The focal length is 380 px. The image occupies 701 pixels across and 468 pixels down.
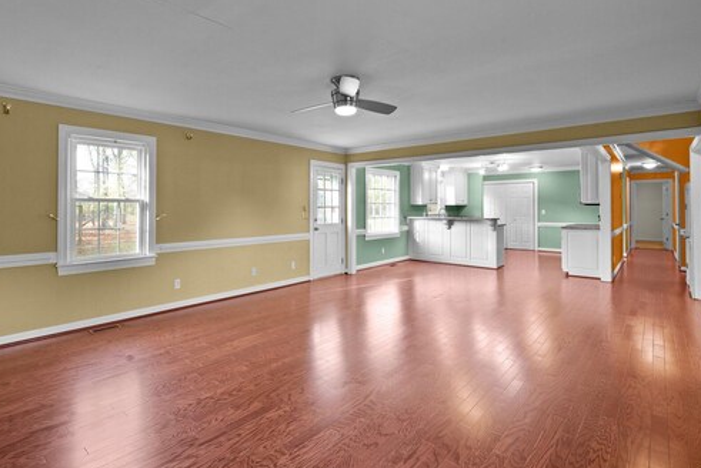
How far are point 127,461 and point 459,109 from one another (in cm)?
426

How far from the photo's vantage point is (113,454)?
2034 mm

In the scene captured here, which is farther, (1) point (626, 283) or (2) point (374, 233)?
(2) point (374, 233)

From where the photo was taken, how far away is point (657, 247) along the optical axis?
39.0ft

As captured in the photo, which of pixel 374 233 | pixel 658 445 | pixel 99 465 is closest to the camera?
pixel 99 465

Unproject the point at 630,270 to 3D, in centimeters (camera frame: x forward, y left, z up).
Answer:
(819, -549, -67)

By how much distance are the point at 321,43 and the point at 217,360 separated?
8.76ft

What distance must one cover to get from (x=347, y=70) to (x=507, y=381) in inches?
106

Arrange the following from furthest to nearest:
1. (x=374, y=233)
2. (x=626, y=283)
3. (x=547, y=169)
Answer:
(x=547, y=169), (x=374, y=233), (x=626, y=283)

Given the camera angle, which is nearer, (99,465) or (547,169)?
(99,465)

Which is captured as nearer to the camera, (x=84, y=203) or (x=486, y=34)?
(x=486, y=34)

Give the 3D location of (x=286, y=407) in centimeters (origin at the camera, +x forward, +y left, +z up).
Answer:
(257, 43, -112)

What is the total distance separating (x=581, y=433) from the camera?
241cm

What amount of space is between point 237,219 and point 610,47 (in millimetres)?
4529

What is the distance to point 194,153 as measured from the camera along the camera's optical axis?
15.9 ft

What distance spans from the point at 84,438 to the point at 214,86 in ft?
9.38

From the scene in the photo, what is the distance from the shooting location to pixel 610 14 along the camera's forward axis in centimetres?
232

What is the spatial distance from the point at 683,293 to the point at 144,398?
711cm

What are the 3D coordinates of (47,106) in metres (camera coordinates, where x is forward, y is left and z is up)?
(3.54, 3.04, 1.29)

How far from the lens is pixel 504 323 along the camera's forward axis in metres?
4.47

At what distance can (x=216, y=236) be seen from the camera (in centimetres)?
521

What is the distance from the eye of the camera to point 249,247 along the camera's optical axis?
5.68 meters

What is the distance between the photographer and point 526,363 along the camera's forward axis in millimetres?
3369
